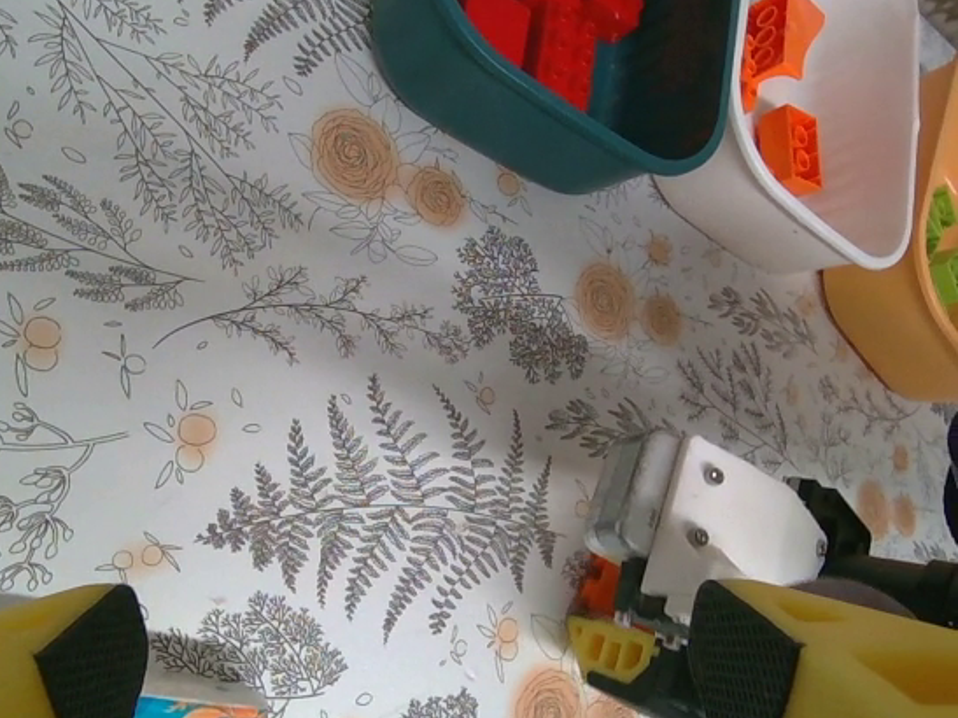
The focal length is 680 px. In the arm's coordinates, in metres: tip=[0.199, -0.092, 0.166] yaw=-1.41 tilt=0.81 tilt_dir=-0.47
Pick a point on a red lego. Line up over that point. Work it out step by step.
Red lego: at (500, 16)
Going straight down, the gripper lands at: (169, 540)
Offset right in the picture: about 0.117 m
Offset up in the picture: about 0.211 m
Picture right, in the arm's axes = (cos(yaw), sin(yaw)) = (cos(-1.41), sin(-1.41)) = (0.160, -0.987)
Picture up, in the arm's axes = (-sin(yaw), cos(yaw)) = (0.987, 0.160)
Move = offset right * picture right + offset up * picture up = 0.117 * (0.160, -0.987) + 0.211 * (0.987, 0.160) = (0.227, -0.082) m
Goal = tip + move = (0.199, -0.092) + (0.227, -0.082) = (0.426, -0.174) m
Length of the move = sqrt(0.227^2 + (-0.082)^2) = 0.241 m
Lined up before moving (within 0.02 m)? 0.241 >= 0.02, so no
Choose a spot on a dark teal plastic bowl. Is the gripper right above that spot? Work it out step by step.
Dark teal plastic bowl: at (655, 116)
Going straight down, the gripper lands at: (169, 540)
Offset right in the picture: about 0.215 m
Offset up in the picture: about 0.193 m
Picture right, in the arm's axes = (cos(yaw), sin(yaw)) = (cos(-1.41), sin(-1.41)) = (0.160, -0.987)
Picture up, in the arm's axes = (-sin(yaw), cos(yaw)) = (0.987, 0.160)
Move = offset right * picture right + offset up * picture up = 0.215 * (0.160, -0.987) + 0.193 * (0.987, 0.160) = (0.225, -0.181) m
Goal = tip + move = (0.199, -0.092) + (0.225, -0.181) = (0.424, -0.273) m
Length of the move = sqrt(0.225^2 + (-0.181)^2) = 0.289 m
Lined up (within 0.02 m)? 0.289 >= 0.02, so no
